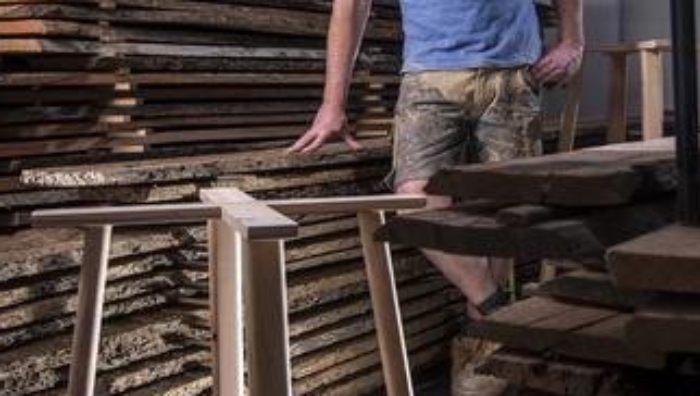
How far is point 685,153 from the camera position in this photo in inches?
50.3

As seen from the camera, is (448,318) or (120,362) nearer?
(120,362)

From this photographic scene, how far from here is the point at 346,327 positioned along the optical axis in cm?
387

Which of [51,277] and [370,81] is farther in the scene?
[370,81]

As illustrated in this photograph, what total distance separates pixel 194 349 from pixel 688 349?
254cm

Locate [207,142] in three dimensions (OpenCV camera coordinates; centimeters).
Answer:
(-59, -23, 422)

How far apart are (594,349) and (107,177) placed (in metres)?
2.20

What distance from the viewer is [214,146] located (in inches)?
167

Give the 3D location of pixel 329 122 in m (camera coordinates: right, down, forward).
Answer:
(-0.08, -0.28, 3.77)

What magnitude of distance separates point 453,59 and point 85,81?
4.27ft

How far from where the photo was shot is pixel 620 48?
5.22m

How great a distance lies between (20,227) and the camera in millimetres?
3562

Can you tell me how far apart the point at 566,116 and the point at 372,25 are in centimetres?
117

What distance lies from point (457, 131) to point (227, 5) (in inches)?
49.1

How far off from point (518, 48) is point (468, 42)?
18cm

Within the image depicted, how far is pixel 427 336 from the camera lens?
14.2 ft

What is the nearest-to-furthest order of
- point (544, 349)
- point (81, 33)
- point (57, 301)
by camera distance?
point (544, 349), point (57, 301), point (81, 33)

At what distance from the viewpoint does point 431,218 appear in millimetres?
1484

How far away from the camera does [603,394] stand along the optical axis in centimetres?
135

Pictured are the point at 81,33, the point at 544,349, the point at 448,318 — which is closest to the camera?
the point at 544,349

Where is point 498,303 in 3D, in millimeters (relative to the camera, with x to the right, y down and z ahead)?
(530, 373, 3548)

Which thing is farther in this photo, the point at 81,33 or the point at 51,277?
the point at 81,33

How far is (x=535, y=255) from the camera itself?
133 cm
